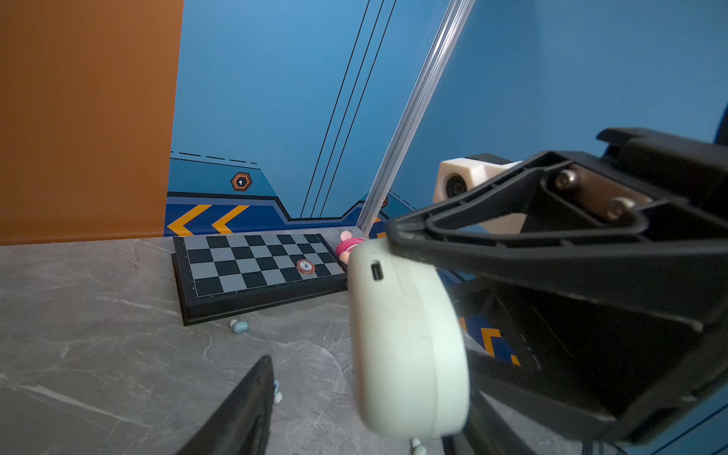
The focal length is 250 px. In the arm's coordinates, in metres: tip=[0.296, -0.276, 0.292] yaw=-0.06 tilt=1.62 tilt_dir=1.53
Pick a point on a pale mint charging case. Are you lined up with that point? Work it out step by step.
Pale mint charging case: pixel (406, 342)
Going straight down, the gripper lands at: (352, 370)
Gap right in the picture ~ -0.002 m
Gap up in the picture ~ -0.020 m, ignoring height (the point only appears above the landing spot because of the viewpoint)
Picture right, in the arm's axes = (cos(yaw), sin(yaw)) = (cos(-0.06), sin(-0.06)) = (0.998, -0.060)
Picture up, in the arm's axes = (-sin(yaw), cos(yaw)) = (0.060, 0.998)
Move = gap right * picture right + gap up * picture up = -0.002 * (0.998, -0.060) + (-0.020) * (0.060, 0.998) = (-0.003, -0.020) m
Target = tip + move = (0.296, -0.276) + (-0.003, -0.020) = (0.293, -0.296) m
Distance to move = sqrt((-0.003)**2 + (-0.020)**2) = 0.02022 m
Lined up (within 0.02 m)? 0.02022 >= 0.02, so no
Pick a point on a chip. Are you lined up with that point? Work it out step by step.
Chip: pixel (305, 266)
Going straight down, the gripper lands at: (352, 370)
Gap right in the picture ~ -0.007 m
Gap up in the picture ~ 0.388 m
Picture right, in the arm's axes = (cos(yaw), sin(yaw)) = (cos(-0.06), sin(-0.06)) = (0.998, -0.060)
Picture up, in the arm's axes = (-sin(yaw), cos(yaw)) = (0.060, 0.998)
Move = gap right * picture right + gap up * picture up = -0.007 * (0.998, -0.060) + 0.388 * (0.060, 0.998) = (0.016, 0.388) m
Target = tip + move = (0.296, -0.276) + (0.016, 0.388) = (0.312, 0.112) m
Distance to move = sqrt(0.016**2 + 0.388**2) = 0.388 m
Lined up (within 0.02 m)? 0.388 >= 0.02, so no
